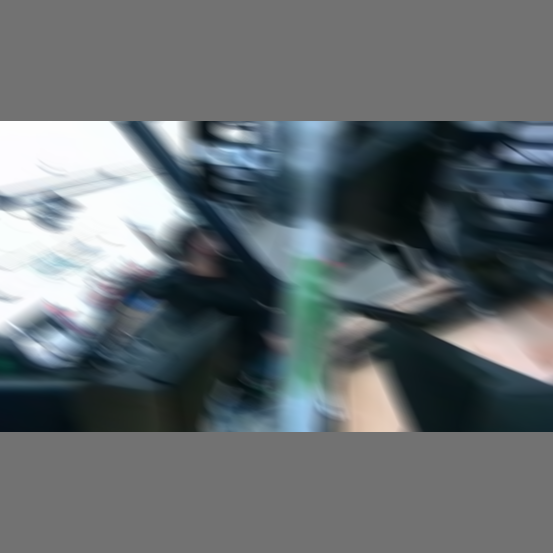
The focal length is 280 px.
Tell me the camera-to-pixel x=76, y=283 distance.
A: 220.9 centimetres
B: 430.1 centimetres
B
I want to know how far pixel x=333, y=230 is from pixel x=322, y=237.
0.4 centimetres
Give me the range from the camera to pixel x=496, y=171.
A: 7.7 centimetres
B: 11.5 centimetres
B
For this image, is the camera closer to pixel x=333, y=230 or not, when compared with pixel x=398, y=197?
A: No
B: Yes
B
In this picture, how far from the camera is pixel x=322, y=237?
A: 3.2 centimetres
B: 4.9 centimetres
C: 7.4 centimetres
C
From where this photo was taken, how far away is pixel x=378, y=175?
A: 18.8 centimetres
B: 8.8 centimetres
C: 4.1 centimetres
B
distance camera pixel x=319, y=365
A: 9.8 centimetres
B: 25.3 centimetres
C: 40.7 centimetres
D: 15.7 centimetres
A
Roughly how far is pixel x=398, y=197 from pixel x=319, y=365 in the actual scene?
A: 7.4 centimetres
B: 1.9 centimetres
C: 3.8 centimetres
A
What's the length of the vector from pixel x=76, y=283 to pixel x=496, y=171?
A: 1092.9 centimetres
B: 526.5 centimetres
B
